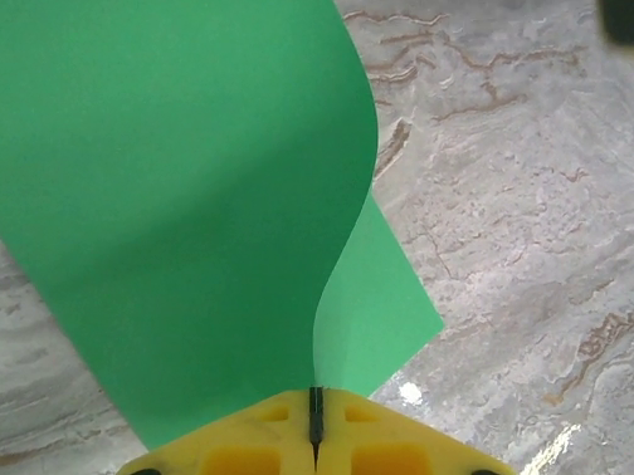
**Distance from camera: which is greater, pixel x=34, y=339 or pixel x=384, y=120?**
pixel x=384, y=120

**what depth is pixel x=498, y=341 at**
18.0 centimetres

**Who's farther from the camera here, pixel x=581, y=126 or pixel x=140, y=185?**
pixel x=581, y=126

